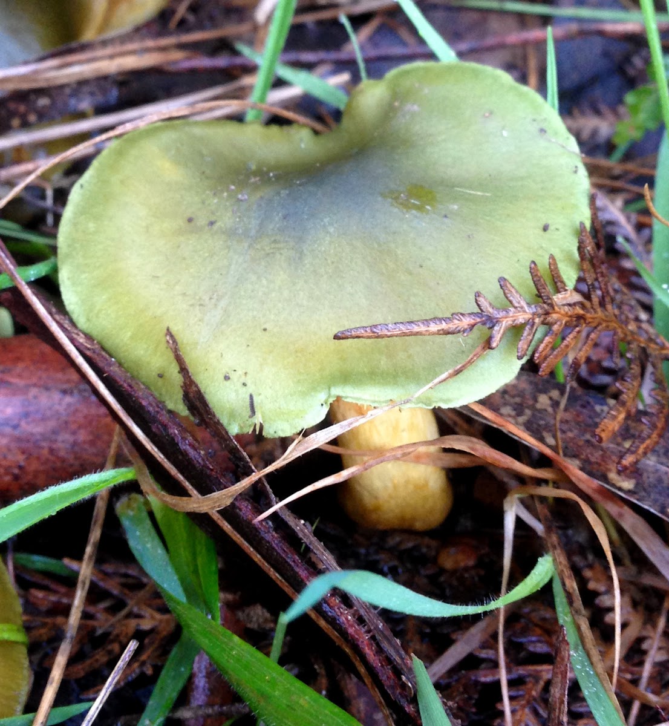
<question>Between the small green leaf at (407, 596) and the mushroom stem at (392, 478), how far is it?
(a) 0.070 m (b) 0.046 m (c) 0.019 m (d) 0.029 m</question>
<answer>(d)</answer>
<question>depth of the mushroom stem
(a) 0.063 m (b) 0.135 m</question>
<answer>(b)</answer>
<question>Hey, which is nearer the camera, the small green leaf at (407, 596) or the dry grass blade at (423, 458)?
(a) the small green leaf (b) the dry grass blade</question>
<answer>(a)</answer>
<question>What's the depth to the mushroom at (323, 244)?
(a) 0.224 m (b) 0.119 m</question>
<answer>(b)</answer>
